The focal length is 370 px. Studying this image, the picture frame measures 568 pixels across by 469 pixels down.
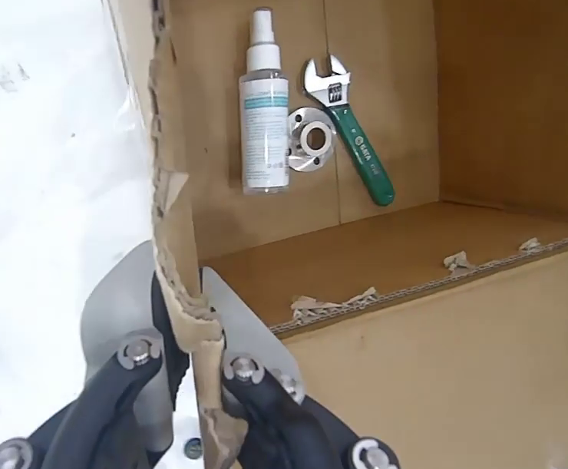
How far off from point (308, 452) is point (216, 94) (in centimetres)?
29.5

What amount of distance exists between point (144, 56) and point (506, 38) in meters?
0.338

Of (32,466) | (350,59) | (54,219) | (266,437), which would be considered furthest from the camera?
(350,59)

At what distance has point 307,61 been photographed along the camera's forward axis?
1.089ft

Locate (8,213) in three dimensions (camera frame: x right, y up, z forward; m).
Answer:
(-0.233, 0.022, 0.273)

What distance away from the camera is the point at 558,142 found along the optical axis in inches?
12.21

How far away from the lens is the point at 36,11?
0.858 feet

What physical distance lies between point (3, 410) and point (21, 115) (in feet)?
0.930

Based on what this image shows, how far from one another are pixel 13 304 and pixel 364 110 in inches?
14.42

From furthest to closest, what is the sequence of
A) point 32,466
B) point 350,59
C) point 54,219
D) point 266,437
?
point 350,59, point 54,219, point 266,437, point 32,466

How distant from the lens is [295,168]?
0.340 meters

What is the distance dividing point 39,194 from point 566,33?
16.16 inches

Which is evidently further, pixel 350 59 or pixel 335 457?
pixel 350 59

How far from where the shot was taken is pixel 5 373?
290 mm

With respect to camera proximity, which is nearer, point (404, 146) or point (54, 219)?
point (54, 219)

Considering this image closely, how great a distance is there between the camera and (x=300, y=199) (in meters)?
0.353

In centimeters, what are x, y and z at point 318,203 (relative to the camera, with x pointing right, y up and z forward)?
(3.0, 2.8, 36.0)

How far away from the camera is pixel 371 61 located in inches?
14.04

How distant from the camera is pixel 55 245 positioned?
0.293 m

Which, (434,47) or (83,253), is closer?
(83,253)

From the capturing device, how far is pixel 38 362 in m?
0.302

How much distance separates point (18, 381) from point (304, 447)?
358mm

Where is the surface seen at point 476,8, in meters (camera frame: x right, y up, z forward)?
(0.154, 0.183, 0.344)
